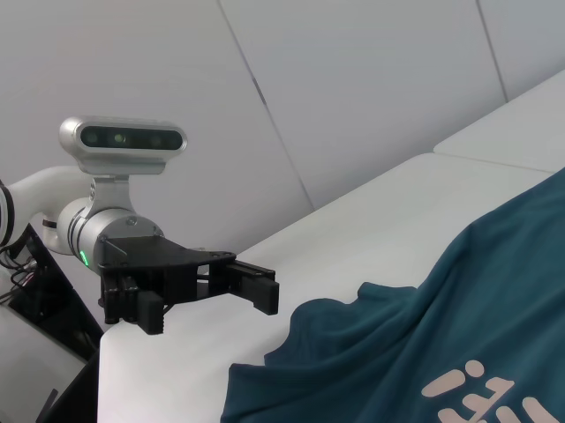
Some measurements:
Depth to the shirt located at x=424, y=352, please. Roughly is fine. Around 0.44 m.
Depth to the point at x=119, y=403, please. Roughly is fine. Around 0.61 m.
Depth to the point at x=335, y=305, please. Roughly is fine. Around 0.58 m.
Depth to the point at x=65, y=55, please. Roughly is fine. Around 0.77 m.
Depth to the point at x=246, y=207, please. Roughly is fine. Around 0.91 m.
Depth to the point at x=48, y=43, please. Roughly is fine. Around 0.76 m.
